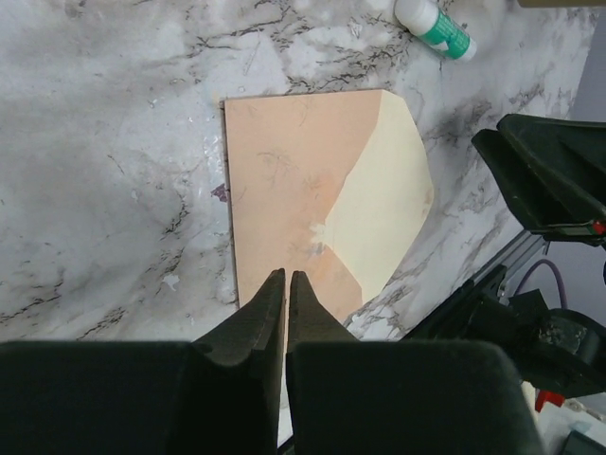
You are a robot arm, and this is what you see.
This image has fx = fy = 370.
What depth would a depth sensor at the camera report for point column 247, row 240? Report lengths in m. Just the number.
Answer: 0.193
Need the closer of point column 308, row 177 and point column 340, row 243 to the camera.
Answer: point column 308, row 177
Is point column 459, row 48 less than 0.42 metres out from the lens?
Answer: Yes
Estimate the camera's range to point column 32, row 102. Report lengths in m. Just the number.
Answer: 0.115
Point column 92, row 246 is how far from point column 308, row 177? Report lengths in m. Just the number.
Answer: 0.111
